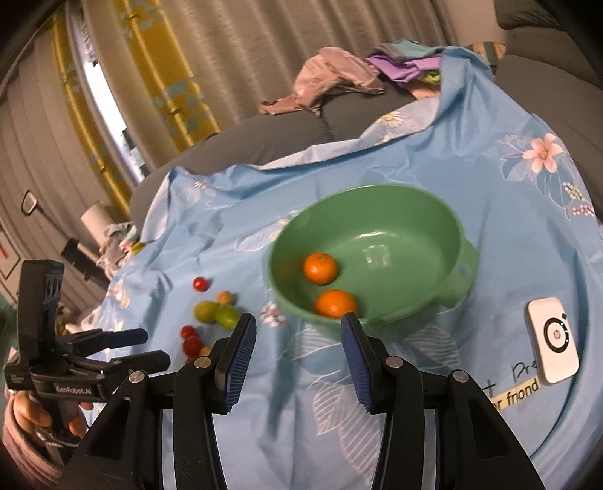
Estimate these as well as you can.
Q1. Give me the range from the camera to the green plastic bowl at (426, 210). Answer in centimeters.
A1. Around 23.9 centimeters.

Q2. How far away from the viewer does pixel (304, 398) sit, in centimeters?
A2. Around 18.9 centimeters.

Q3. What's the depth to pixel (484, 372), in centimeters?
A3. Around 13.7 centimeters.

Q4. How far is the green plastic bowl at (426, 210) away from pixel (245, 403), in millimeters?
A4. Around 279 millimeters.

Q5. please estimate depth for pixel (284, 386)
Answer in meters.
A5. Around 0.196 meters.

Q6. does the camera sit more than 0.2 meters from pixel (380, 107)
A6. Yes.

